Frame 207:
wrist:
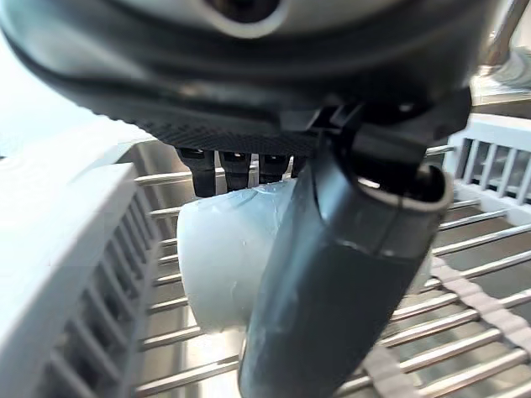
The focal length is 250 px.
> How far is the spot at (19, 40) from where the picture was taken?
4.9 cm.
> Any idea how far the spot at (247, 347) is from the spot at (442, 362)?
9.0 cm.
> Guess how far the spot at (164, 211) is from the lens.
20.2 cm.
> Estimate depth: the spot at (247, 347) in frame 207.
8.3 cm.
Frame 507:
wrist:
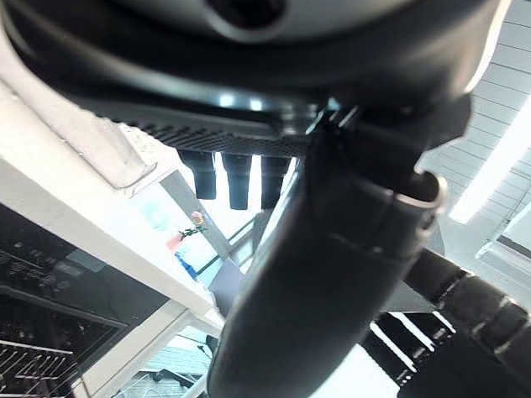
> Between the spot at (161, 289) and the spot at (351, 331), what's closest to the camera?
The spot at (351, 331).
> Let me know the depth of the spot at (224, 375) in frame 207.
10.9 cm.
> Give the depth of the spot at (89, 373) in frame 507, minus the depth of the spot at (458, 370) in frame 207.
44.6 cm.
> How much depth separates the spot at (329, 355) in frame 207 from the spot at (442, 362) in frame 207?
4.0 cm.
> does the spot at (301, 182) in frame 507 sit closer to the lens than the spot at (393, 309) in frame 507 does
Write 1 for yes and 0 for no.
1
